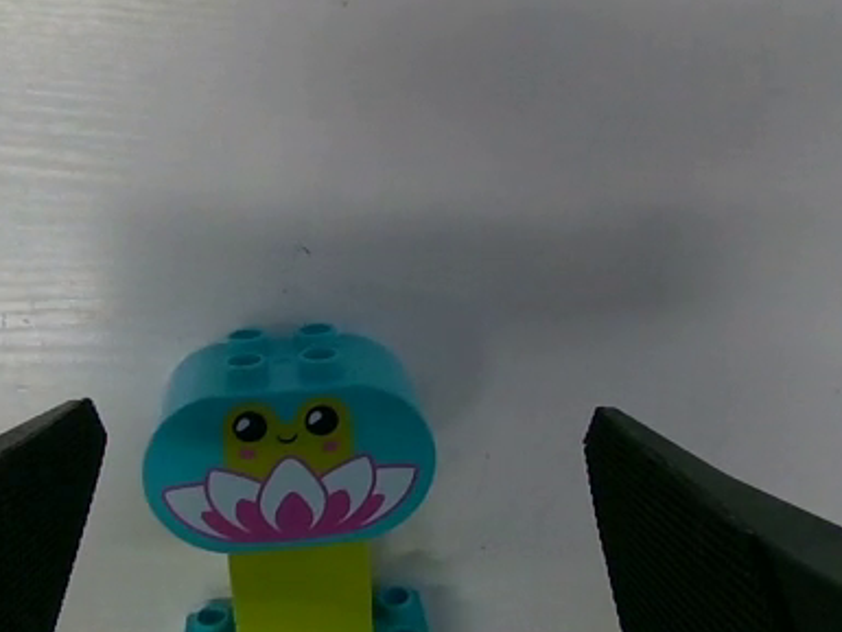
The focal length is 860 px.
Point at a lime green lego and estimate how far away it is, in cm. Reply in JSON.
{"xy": [300, 600], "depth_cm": 19.5}
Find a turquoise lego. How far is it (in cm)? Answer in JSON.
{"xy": [291, 440], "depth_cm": 18.0}
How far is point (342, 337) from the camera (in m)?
0.203
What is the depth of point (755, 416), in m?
0.226
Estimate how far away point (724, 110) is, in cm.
19.9
